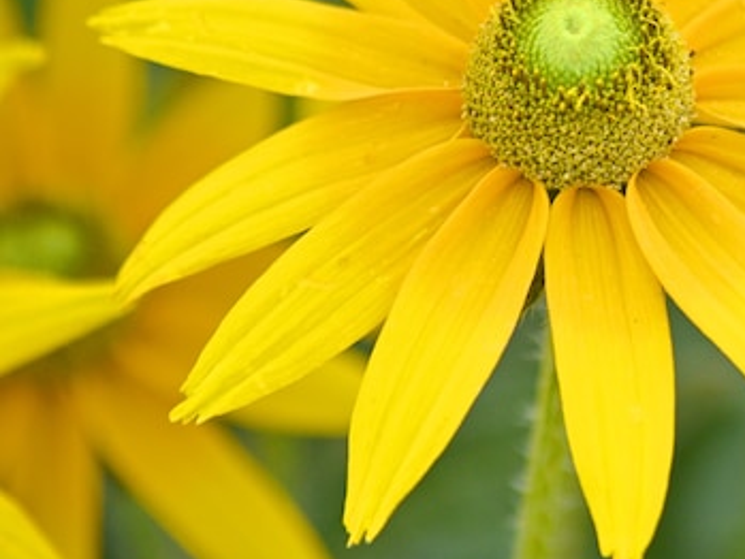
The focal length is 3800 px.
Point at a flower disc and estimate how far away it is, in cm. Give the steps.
Pixel: (579, 80)
Opposite edges: (466, 73), (690, 86)
Size in the image = √((690 - 466)² + (86 - 73)²) = 224 px
Real size ≈ 2.2 cm
Distance from the camera = focal length · real size / size in the image = 3800 · 2.2 / 224 = 37.3 cm
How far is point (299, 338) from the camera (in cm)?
35.4
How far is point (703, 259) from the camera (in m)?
0.36
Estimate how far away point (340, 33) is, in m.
0.37
